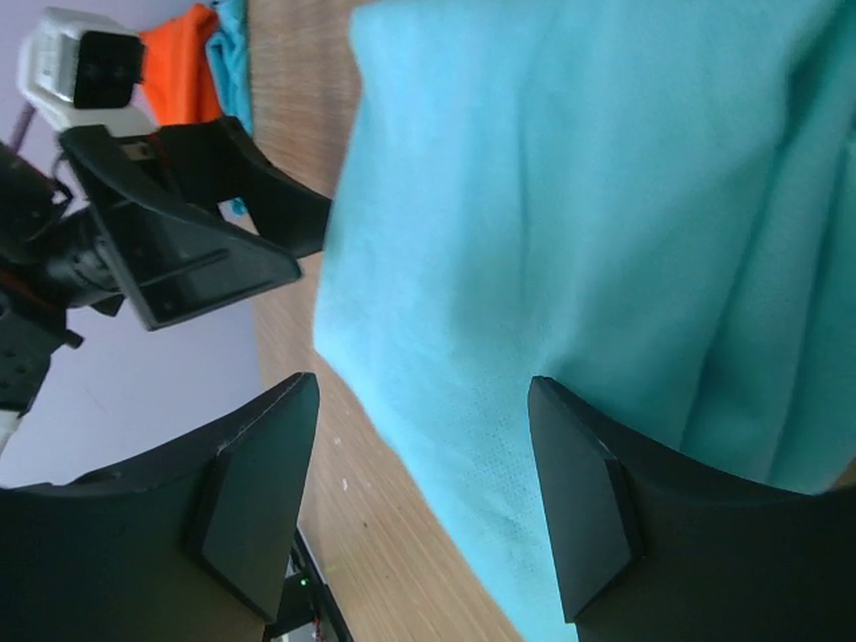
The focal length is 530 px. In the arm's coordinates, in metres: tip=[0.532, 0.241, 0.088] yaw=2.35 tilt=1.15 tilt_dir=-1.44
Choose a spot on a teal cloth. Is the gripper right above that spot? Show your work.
Teal cloth: pixel (595, 194)
Going straight down, the gripper lands at: (489, 368)
Gap right in the image ~ 0.027 m
Gap up in the image ~ 0.053 m
Image right, in the arm's axes = (cos(yaw), sin(yaw)) = (cos(2.35), sin(2.35)) = (-0.703, 0.711)
Image up, in the arm's axes = (-sin(yaw), cos(yaw)) = (-0.711, -0.703)
Move = gap right * image right + gap up * image up = 0.027 * (-0.703, 0.711) + 0.053 * (-0.711, -0.703) = (-0.057, -0.018) m
Goal = tip + move = (0.532, 0.241) + (-0.057, -0.018) = (0.475, 0.223) m
Length of the move = sqrt((-0.057)**2 + (-0.018)**2) = 0.060 m
Lined up (within 0.02 m)? 0.060 >= 0.02, so no
